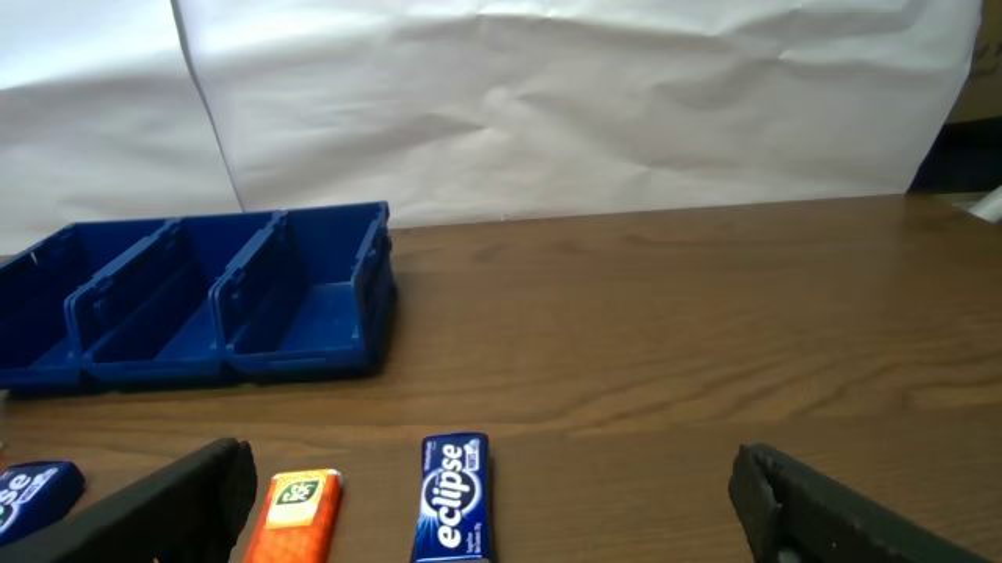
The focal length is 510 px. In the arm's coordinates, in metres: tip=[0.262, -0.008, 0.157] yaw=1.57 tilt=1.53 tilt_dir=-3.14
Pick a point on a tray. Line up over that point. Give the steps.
Tray: pixel (219, 305)
Going straight down, the gripper lands: below the picture
Offset right in the picture ≈ -0.203 m
Offset up in the picture ≈ 0.221 m
Picture right, in the arm's axes = (cos(yaw), sin(yaw)) = (cos(1.57), sin(1.57)) = (0.001, 1.000)
Picture up, in the arm's axes = (-sin(yaw), cos(yaw)) = (-1.000, 0.001)
Move = offset right × picture right + offset up × picture up = -0.203 × (0.001, 1.000) + 0.221 × (-1.000, 0.001) = (-0.221, -0.203) m
Target = tip + move = (0.262, -0.008) + (-0.221, -0.203) = (0.041, -0.211) m
Length of the move = √((-0.221)² + (-0.203)²) = 0.300 m
Lined up to begin with (within 0.02 m)? 0.300 ≥ 0.02, so no
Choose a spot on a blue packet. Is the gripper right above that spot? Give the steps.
Blue packet: pixel (451, 499)
Going straight down, the gripper lands: below the picture
Offset right in the picture ≈ -0.036 m
Offset up in the picture ≈ 0.098 m
Picture right, in the arm's axes = (cos(yaw), sin(yaw)) = (cos(1.57), sin(1.57)) = (0.001, 1.000)
Picture up, in the arm's axes = (-sin(yaw), cos(yaw)) = (-1.000, 0.001)
Move = offset right × picture right + offset up × picture up = -0.036 × (0.001, 1.000) + 0.098 × (-1.000, 0.001) = (-0.098, -0.036) m
Target = tip + move = (0.262, -0.008) + (-0.098, -0.036) = (0.164, -0.044) m
Length of the move = √((-0.098)² + (-0.036)²) = 0.104 m
Lined up (within 0.02 m)? 0.104 ≥ 0.02, so no
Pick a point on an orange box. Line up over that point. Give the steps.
Orange box: pixel (293, 516)
Going straight down, the gripper lands: below the picture
Offset right in the picture ≈ -0.119 m
Offset up in the picture ≈ 0.095 m
Picture right, in the arm's axes = (cos(yaw), sin(yaw)) = (cos(1.57), sin(1.57)) = (0.001, 1.000)
Picture up, in the arm's axes = (-sin(yaw), cos(yaw)) = (-1.000, 0.001)
Move = offset right × picture right + offset up × picture up = -0.119 × (0.001, 1.000) + 0.095 × (-1.000, 0.001) = (-0.095, -0.119) m
Target = tip + move = (0.262, -0.008) + (-0.095, -0.119) = (0.167, -0.127) m
Length of the move = √((-0.095)² + (-0.119)²) = 0.152 m
Lined up to begin with (within 0.02 m)? 0.152 ≥ 0.02, so no
